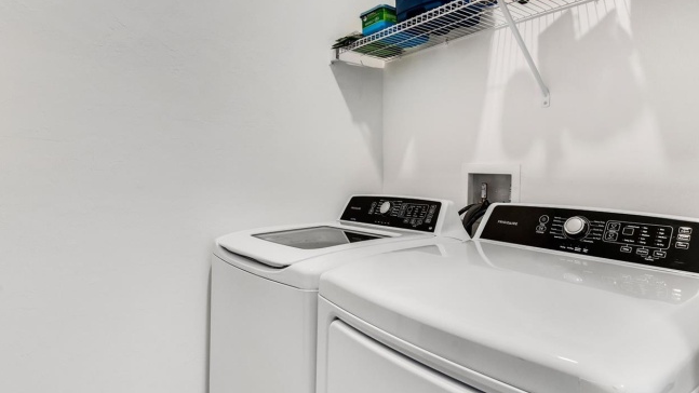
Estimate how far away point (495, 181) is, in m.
1.533
